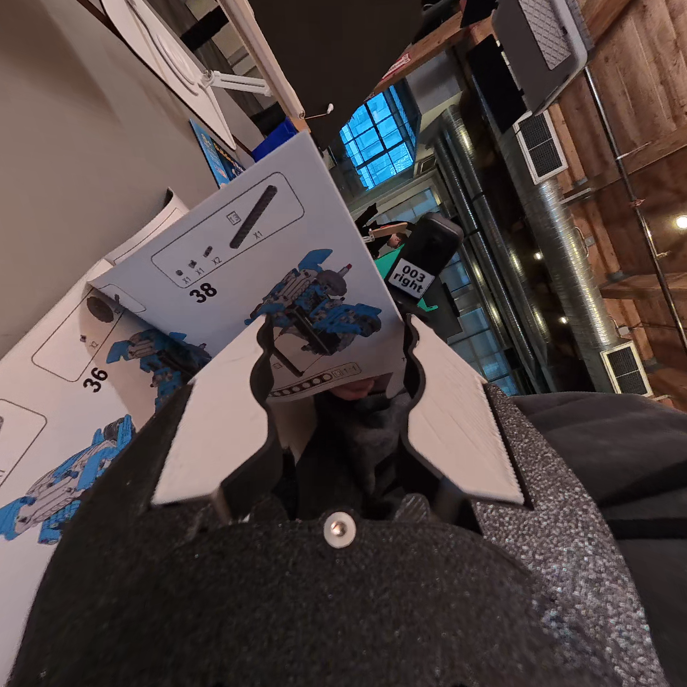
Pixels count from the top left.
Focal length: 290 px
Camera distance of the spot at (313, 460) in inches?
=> 12.0 inches
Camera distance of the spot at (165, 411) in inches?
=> 3.1 inches
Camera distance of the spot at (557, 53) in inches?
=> 22.5 inches
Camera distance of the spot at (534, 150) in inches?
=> 117.6 inches
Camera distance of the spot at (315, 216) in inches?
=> 4.6 inches
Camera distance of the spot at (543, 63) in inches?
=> 26.0 inches
